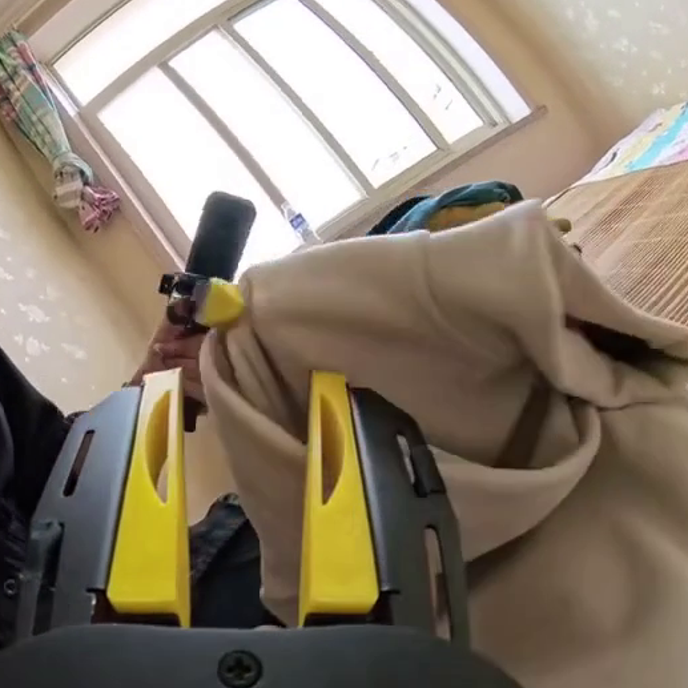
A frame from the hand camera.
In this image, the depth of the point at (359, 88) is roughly 1.77 m.
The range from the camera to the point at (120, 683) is 0.03 m.
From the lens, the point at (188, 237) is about 1.70 m away.
